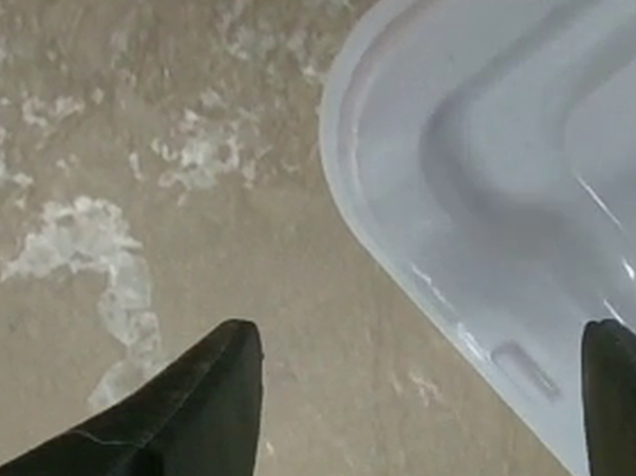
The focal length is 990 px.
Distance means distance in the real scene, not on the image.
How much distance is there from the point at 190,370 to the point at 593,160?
8.4 centimetres

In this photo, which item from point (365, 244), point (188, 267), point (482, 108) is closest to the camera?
point (482, 108)

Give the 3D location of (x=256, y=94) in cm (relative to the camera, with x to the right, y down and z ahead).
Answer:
(-1.1, -2.8, 19.6)

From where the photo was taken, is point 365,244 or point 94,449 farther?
point 365,244

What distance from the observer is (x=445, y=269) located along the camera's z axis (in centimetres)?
19.0

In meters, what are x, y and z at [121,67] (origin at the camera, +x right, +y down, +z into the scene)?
(-0.038, -0.034, 0.200)

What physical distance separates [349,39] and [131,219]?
0.210 ft

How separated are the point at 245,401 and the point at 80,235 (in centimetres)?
9.2

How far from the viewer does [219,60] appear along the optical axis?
195mm

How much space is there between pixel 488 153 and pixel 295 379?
0.240 feet

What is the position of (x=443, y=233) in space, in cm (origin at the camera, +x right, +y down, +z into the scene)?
(2.4, -0.1, 18.6)

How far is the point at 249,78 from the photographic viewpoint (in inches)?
7.66

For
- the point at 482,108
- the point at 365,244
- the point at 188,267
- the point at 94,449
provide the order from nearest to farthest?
the point at 94,449, the point at 482,108, the point at 365,244, the point at 188,267

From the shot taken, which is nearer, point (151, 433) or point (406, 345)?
point (151, 433)

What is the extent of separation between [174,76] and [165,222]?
3.1 cm

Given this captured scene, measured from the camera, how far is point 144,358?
225 millimetres

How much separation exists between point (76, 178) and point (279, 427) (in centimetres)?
6.9

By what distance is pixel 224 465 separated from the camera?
12.1cm

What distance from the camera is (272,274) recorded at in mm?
210

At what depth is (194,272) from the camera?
21.4 centimetres

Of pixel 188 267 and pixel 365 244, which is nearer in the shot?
pixel 365 244

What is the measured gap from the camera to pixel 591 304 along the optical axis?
181 mm

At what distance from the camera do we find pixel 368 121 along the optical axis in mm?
175
